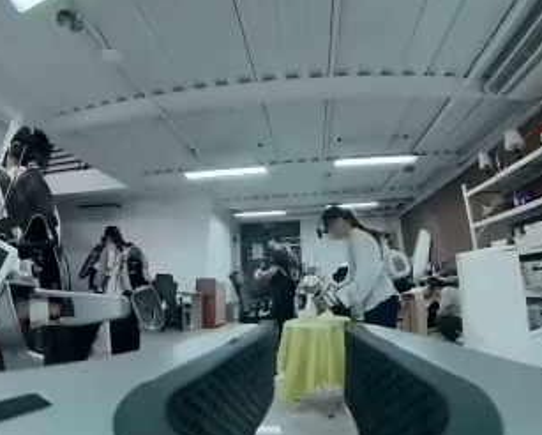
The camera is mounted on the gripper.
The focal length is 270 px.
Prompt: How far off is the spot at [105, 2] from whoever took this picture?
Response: approximately 1.56 meters

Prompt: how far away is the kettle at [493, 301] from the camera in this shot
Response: approximately 0.40 meters

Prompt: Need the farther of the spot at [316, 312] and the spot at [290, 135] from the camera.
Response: the spot at [290, 135]

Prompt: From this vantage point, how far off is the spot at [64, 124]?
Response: approximately 2.99 meters

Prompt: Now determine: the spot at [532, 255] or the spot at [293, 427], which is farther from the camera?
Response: the spot at [532, 255]

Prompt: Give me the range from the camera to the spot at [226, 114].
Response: approximately 3.19 meters

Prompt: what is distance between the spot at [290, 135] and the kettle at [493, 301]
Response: approximately 3.57 meters

